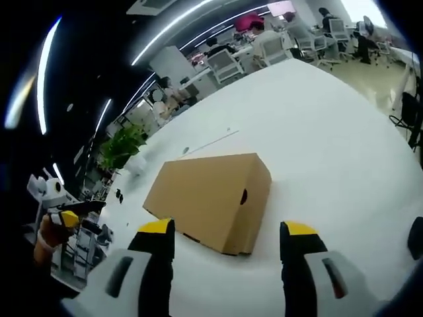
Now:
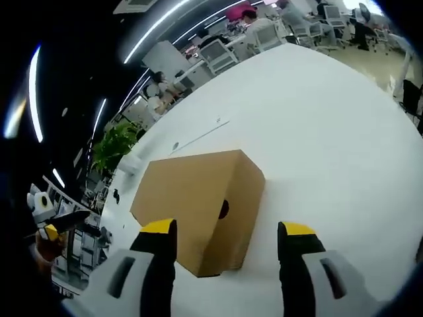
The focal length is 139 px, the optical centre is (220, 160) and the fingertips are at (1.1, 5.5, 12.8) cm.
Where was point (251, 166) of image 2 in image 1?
[263, 167]
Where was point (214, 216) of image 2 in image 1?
[233, 205]
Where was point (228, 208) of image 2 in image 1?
[246, 198]
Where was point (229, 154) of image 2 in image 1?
[245, 156]
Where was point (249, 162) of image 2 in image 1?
[261, 163]
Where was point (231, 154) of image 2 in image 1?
[247, 157]
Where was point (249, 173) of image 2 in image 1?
[261, 173]
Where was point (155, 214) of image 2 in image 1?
[170, 210]
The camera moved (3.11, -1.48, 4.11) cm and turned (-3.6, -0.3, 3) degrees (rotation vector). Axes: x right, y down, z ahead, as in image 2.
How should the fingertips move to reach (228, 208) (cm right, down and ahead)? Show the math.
In image 1: (246, 198)
Lens distortion: small
With the camera's turn undone = (246, 198) rotated by (3.6, 0.3, -3) degrees = (248, 187)
Shift in y = 187 - 208 = -21 px
Pixels from centre = 187 - 160 = 27 px
Depth = (focal length · move down - pixels from centre · move ahead) / shift = (139 · (-1.48) - 27 · 4.11) / (-21) = (-205.72 - 110.97) / (-21) = -316.69 / (-21) = 15.1 cm
Right of the camera ≈ 0.9 cm
Down from the camera ≈ 5.4 cm
From the fingertips = (right, down, depth) - fingertips = (0.9, 5.4, 15.1) - (1.1, 5.5, 12.8) = (-0.2, -0.1, 2.3) cm
Between the fingers? no
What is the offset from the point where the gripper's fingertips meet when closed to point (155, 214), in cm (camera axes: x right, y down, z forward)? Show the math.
In image 1: (170, 210)
Lens distortion: too large to triangulate
Estimated depth ≈ 20.6 cm
Right of the camera ≈ -11.0 cm
Down from the camera ≈ 9.2 cm
From the fingertips = (right, down, depth) - fingertips = (-11.0, 9.2, 20.6) - (1.1, 5.5, 12.8) = (-12.1, 3.7, 7.8) cm
Between the fingers? no
